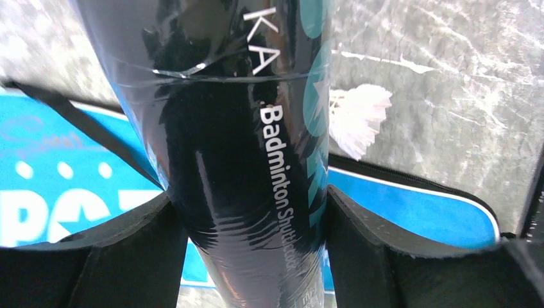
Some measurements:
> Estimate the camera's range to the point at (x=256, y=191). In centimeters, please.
Roughly 9.1cm.
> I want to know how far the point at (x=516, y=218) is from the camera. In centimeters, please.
24.6cm, roughly.
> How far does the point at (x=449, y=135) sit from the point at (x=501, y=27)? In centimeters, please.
Roughly 10.5cm.
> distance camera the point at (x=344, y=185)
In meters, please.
0.268m.
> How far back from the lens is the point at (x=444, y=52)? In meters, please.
Roughly 0.258m from the viewpoint.
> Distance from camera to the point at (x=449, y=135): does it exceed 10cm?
yes
